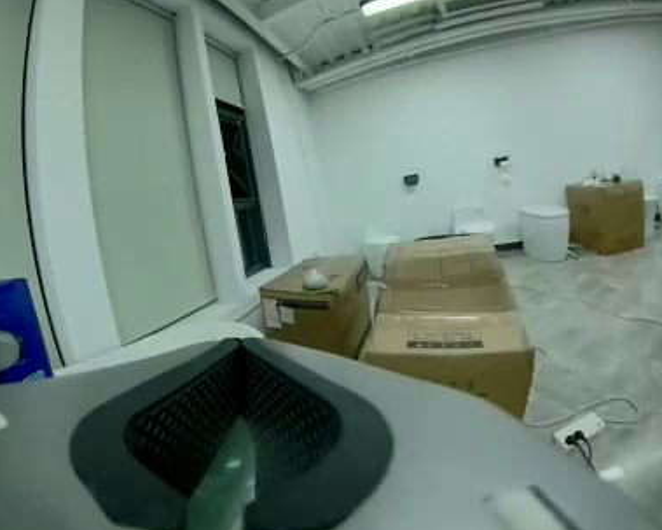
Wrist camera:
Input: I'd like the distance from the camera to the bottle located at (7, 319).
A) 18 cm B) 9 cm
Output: B
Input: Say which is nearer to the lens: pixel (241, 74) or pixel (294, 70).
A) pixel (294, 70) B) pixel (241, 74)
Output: B
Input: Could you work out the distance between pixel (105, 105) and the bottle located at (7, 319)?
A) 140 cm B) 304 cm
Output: A
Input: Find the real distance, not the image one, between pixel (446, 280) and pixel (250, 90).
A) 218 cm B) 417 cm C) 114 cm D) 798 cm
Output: A
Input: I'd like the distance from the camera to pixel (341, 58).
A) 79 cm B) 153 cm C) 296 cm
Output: C
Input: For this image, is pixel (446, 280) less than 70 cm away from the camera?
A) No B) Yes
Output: A
